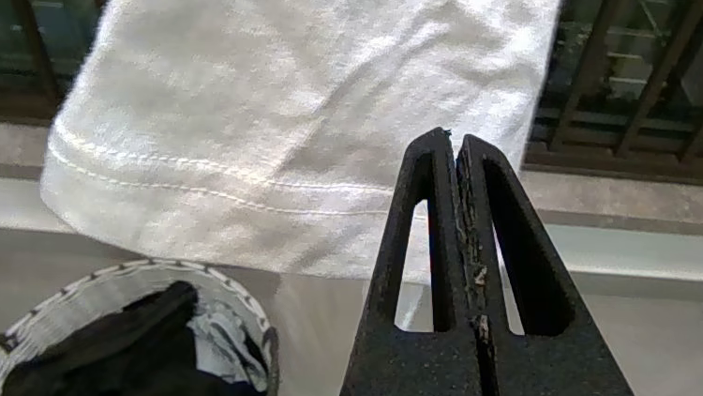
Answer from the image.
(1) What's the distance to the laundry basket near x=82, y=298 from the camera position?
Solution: 854 mm
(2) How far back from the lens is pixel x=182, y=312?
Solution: 880 mm
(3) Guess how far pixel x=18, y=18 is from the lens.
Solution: 961 mm
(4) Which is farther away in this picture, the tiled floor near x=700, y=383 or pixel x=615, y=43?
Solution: The tiled floor near x=700, y=383
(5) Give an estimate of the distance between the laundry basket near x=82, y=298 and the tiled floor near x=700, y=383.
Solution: 1089 mm
